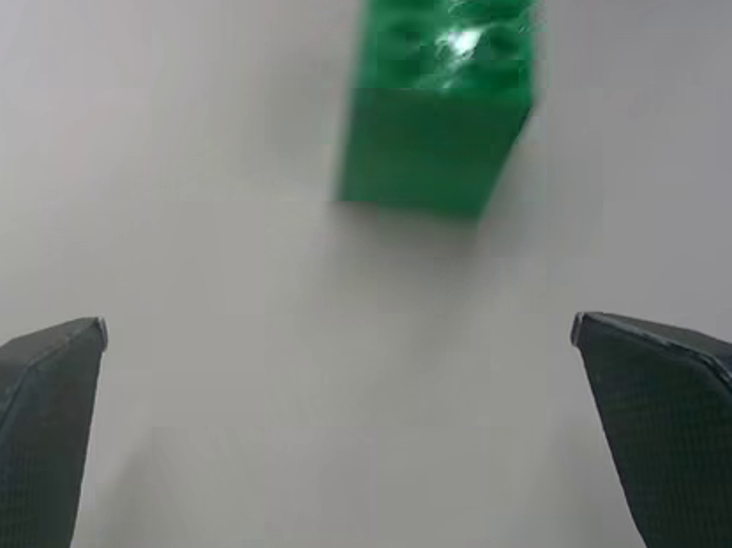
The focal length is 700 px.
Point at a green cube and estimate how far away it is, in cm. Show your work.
Location: (436, 87)
Endpoints: (355, 73), (532, 101)
Size in the image = sqrt((532 - 355)^2 + (101 - 73)^2) = 179 px
True size: about 3.1 cm
Depth = focal length * true size / size in the image = 700 * 3.1 / 179 = 12.1 cm
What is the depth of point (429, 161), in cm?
13.5
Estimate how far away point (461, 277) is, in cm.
14.5
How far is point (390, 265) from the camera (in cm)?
14.7
